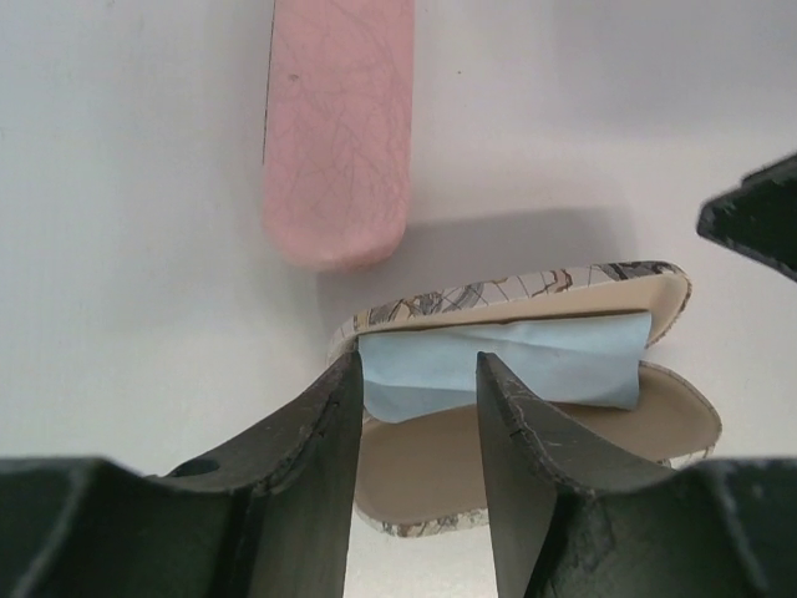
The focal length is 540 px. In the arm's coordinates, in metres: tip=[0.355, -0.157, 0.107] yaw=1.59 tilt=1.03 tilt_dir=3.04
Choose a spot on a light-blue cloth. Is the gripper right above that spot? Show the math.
Light-blue cloth: at (574, 355)
Spot straight below the gripper: (387, 370)
Error right in the image ≈ 0.087 m
Error up in the image ≈ 0.007 m
Image right, in the arm's axes = (cos(yaw), sin(yaw)) = (cos(1.59), sin(1.59)) = (-0.019, 1.000)
Image up, in the arm's axes = (-sin(yaw), cos(yaw)) = (-1.000, -0.019)
Move = error right × image right + error up × image up = 0.087 × (-0.019, 1.000) + 0.007 × (-1.000, -0.019) = (-0.009, 0.087) m
New position = tip + move = (0.355, -0.157) + (-0.009, 0.087) = (0.346, -0.070) m
Length of the move = √((-0.009)² + 0.087²) = 0.087 m
Lined up (within 0.02 m)? 0.087 ≥ 0.02, so no
